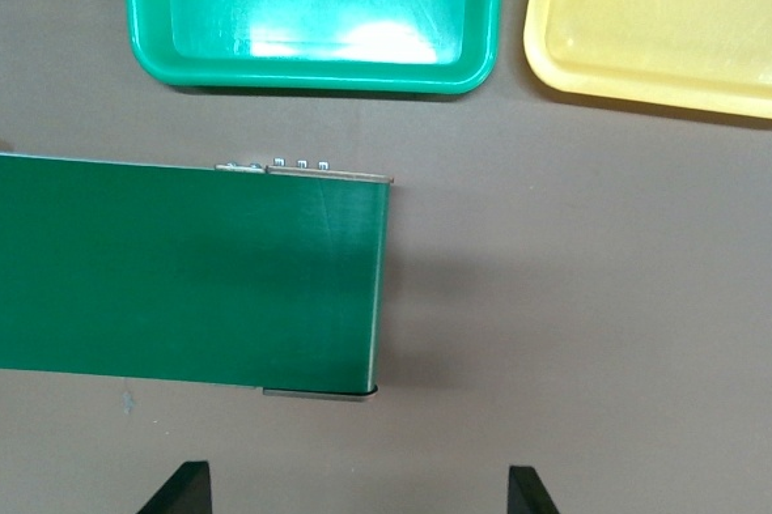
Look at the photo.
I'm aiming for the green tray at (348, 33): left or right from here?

left

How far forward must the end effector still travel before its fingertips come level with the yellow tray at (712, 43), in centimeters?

23.0 centimeters

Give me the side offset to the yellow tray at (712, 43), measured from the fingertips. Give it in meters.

right by 0.245 meters

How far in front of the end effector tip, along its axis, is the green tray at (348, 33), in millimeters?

230 millimeters

